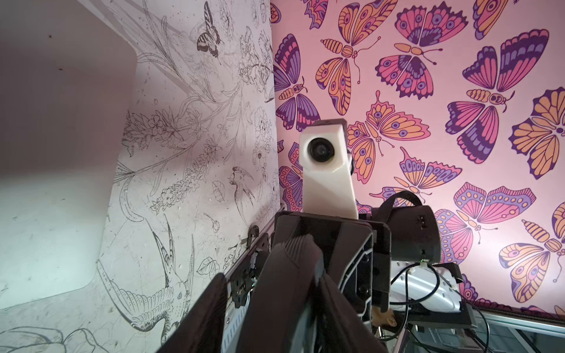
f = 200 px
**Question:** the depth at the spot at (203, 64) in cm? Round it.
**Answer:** 32

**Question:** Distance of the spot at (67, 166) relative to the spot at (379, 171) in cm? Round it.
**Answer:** 71

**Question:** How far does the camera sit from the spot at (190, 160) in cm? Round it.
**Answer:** 29

